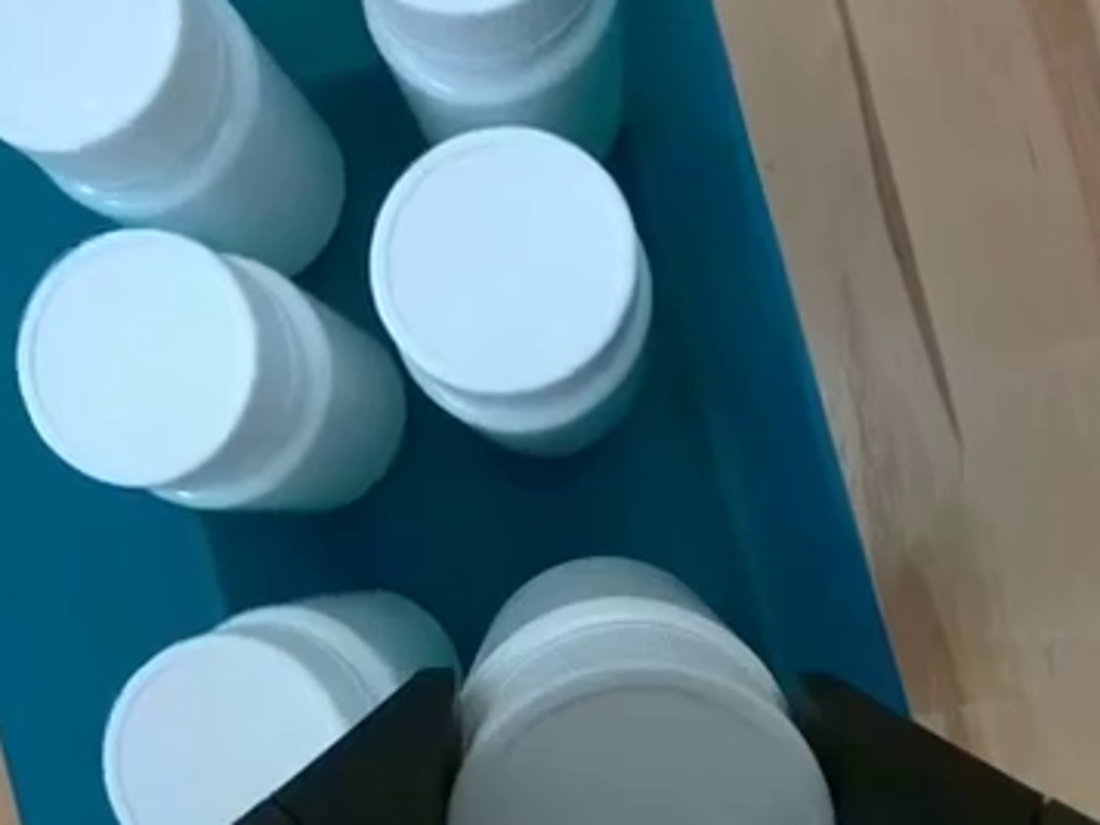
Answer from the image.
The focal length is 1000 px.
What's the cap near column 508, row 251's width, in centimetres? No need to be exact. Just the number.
3
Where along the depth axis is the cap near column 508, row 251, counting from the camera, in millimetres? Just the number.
130
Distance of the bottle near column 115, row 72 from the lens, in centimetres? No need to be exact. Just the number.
14
